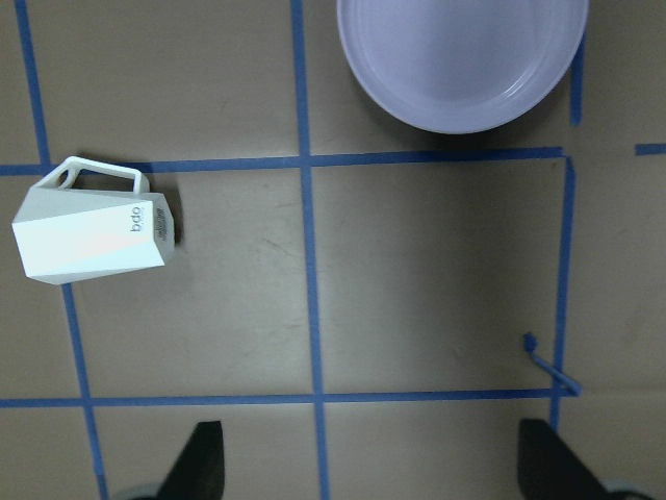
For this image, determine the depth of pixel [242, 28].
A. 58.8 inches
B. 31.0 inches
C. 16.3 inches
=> C
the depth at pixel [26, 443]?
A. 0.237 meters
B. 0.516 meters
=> B
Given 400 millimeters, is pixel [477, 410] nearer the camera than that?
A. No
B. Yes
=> A
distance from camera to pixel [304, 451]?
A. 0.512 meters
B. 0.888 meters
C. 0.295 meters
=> A
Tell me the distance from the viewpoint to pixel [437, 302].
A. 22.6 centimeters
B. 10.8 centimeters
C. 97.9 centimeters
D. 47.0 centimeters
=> D
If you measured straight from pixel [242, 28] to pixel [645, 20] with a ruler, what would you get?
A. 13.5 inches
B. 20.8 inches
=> A
